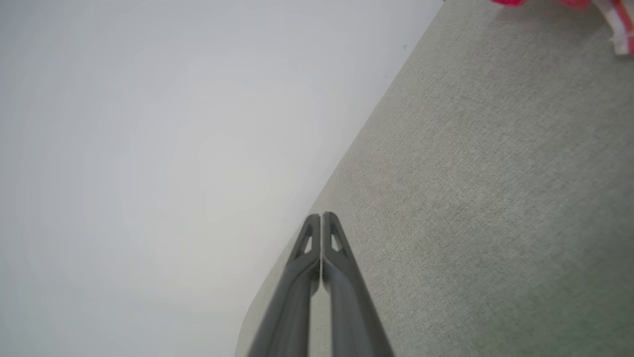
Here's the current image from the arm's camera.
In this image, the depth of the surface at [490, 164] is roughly 6.6 inches.
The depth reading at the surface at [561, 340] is 4.1 inches.
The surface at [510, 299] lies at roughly 5.1 inches from the camera.
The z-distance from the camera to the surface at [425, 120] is 9.9 inches.
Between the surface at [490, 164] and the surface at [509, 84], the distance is 2.6 inches.
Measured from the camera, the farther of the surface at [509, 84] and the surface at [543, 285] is the surface at [509, 84].
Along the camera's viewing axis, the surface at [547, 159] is 5.3 inches out.
